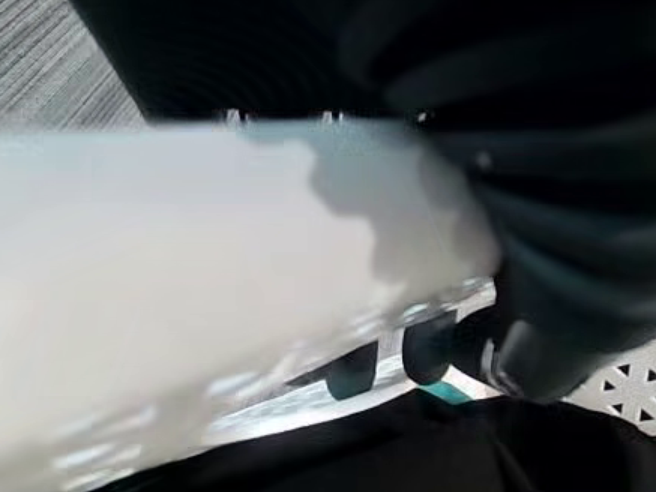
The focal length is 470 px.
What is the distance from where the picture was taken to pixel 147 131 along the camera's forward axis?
60 mm

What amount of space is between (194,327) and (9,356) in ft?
0.07

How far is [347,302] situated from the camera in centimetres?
7.2

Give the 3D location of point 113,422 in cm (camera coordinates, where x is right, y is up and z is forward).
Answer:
(-3.0, -2.4, 6.3)

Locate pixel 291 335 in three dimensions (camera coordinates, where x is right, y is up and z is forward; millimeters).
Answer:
(-5, -13, 68)

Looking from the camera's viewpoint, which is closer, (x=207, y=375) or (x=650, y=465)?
(x=207, y=375)

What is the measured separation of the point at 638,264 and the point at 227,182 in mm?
59

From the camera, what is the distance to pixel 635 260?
66 millimetres

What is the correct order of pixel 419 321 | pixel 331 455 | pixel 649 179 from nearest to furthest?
1. pixel 649 179
2. pixel 419 321
3. pixel 331 455

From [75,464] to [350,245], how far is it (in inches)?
2.27

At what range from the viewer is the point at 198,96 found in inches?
2.81

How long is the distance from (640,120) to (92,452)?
0.283 ft

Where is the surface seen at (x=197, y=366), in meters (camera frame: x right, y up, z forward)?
(-0.018, -0.016, 0.062)

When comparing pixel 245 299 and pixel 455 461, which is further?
pixel 455 461

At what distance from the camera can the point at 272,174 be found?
0.07 metres

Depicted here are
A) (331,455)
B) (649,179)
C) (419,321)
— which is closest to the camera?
(649,179)

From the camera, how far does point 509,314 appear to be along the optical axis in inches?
3.34

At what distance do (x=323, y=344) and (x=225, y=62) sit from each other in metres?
0.04

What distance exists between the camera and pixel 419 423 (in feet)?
0.46

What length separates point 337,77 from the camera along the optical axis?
0.07m

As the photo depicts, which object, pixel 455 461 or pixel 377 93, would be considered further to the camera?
pixel 455 461

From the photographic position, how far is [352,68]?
6.8 cm
